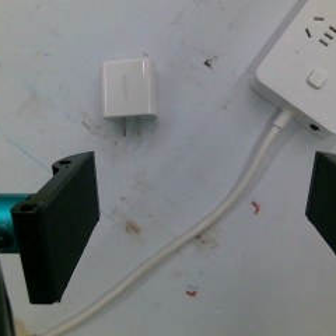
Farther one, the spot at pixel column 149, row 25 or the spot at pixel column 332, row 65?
The spot at pixel column 149, row 25.
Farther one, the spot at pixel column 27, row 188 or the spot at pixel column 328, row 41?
The spot at pixel column 27, row 188.
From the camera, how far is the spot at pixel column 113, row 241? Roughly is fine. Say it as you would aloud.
Twenty-eight centimetres.
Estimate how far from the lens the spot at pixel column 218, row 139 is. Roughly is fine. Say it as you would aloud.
Twenty-seven centimetres.
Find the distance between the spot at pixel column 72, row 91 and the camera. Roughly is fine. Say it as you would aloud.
Twenty-nine centimetres.
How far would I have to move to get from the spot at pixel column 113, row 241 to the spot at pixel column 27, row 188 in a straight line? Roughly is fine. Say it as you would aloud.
Ten centimetres.
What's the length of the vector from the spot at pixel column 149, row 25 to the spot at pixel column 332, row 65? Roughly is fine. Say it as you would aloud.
Sixteen centimetres.
